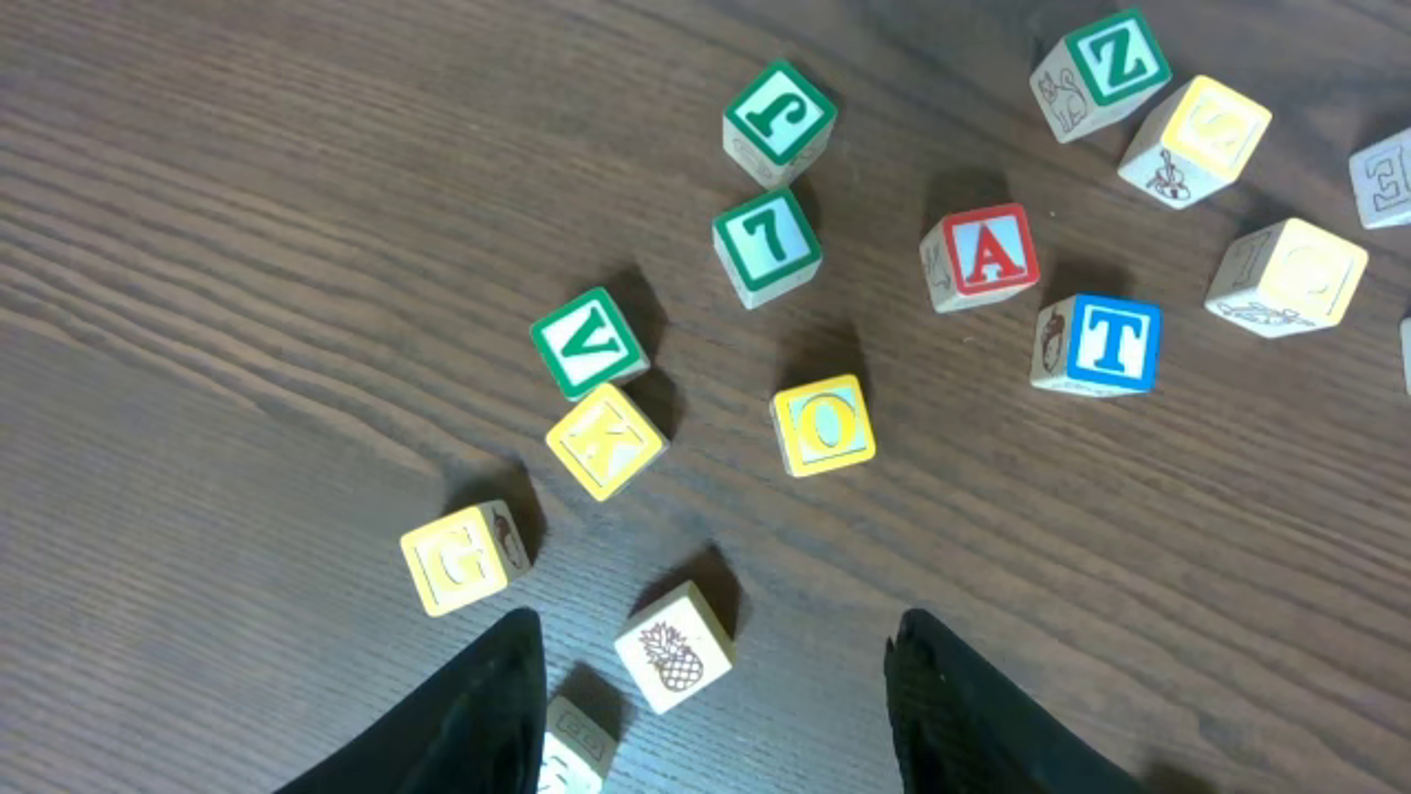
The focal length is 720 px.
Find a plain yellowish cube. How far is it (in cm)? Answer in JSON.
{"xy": [468, 559], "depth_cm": 24.4}
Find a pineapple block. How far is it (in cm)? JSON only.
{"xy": [673, 642], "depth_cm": 24.0}
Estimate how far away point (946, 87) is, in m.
0.283
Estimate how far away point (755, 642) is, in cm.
26.9
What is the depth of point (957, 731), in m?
0.070
